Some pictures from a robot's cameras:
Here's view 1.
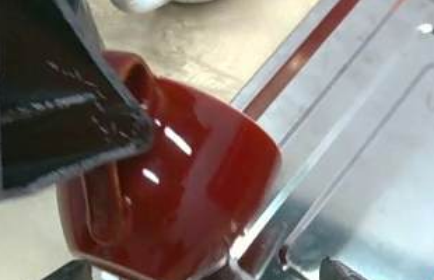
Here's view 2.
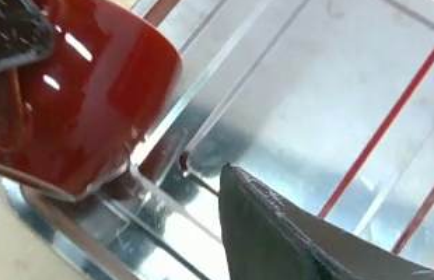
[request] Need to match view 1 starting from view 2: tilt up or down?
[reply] up
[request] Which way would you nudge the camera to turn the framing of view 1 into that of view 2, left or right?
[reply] right
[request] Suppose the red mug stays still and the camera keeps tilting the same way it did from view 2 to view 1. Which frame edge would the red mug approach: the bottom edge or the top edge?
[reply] the bottom edge
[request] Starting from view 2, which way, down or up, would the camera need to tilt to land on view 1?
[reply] up
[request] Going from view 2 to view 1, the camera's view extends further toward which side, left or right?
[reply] left
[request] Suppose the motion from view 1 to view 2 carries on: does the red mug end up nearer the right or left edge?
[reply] left
